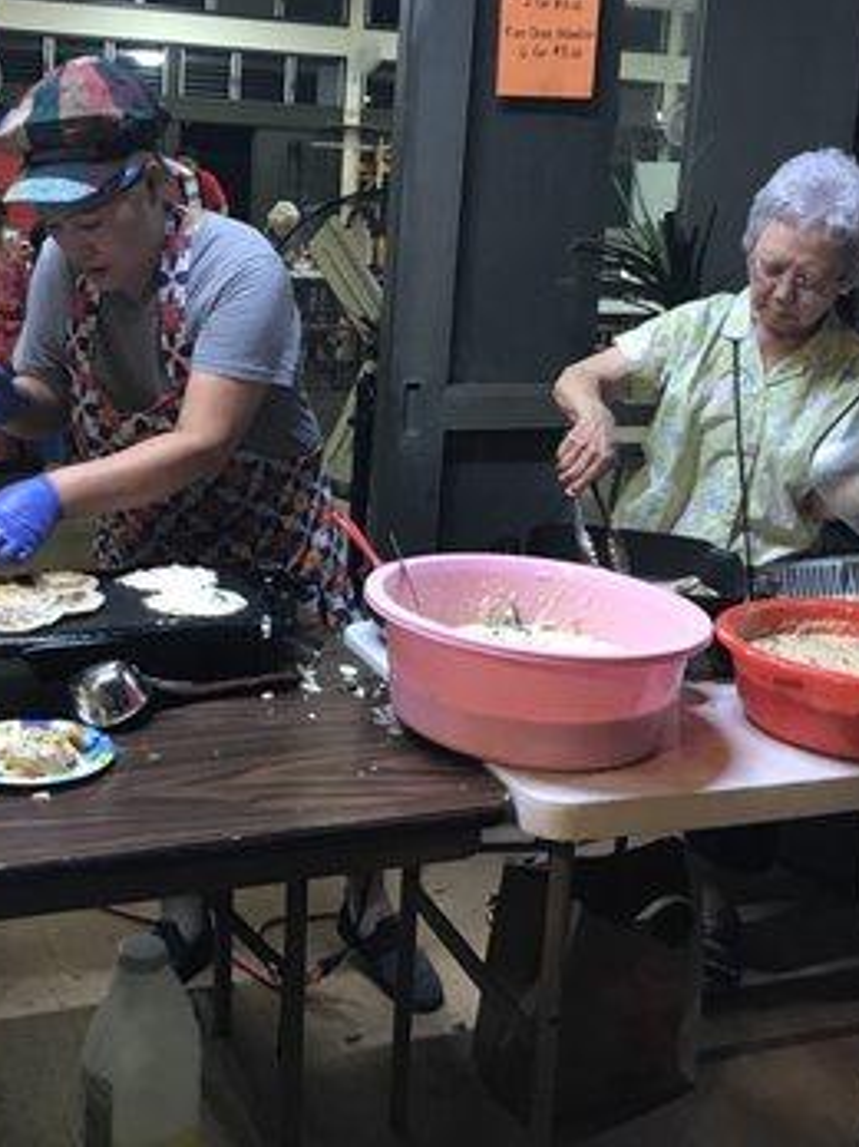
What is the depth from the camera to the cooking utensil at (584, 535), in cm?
181.8
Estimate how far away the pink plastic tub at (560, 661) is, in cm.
142.7
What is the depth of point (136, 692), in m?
1.514
